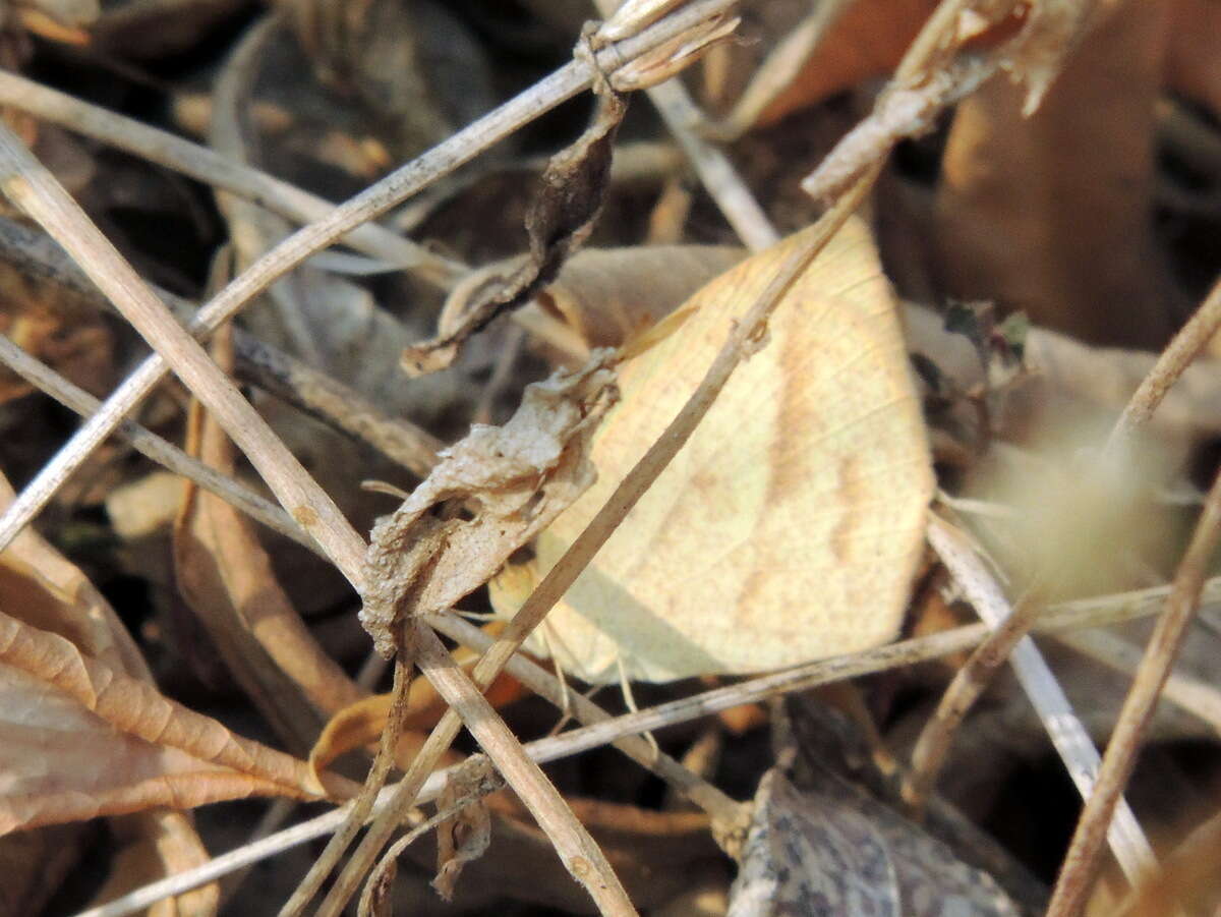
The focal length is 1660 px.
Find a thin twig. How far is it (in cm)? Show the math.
Location: (1040, 690)
Opposite edges: (935, 517), (1143, 871)
Size in pixels = sqrt((1143 - 935)^2 + (871 - 517)^2) = 411 px
Real size: about 1.8 cm
Depth = focal length * real size / size in pixels = 1660 * 1.8 / 411 = 7.3 cm
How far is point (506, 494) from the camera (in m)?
0.059
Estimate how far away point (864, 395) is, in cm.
7.5
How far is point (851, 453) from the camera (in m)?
0.075
